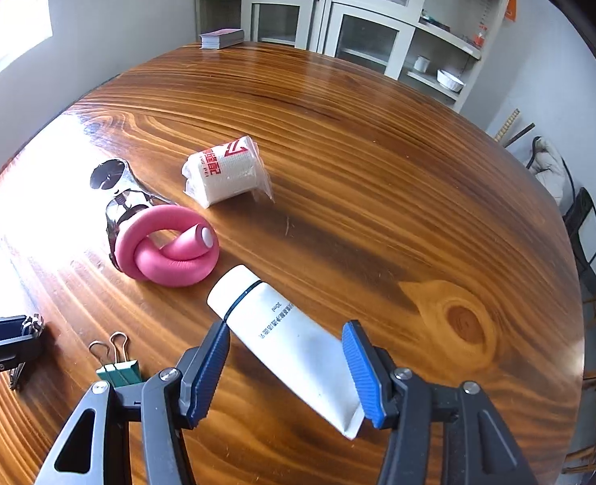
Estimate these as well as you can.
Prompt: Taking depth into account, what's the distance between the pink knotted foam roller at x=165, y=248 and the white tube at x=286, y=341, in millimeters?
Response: 81 mm

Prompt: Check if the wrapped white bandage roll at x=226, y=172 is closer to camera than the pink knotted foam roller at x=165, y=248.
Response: No

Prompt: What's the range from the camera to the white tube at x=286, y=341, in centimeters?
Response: 11.3 cm

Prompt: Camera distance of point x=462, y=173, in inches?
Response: 9.8 in

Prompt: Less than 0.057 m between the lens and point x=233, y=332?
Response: No

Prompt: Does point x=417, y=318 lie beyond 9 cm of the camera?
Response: Yes

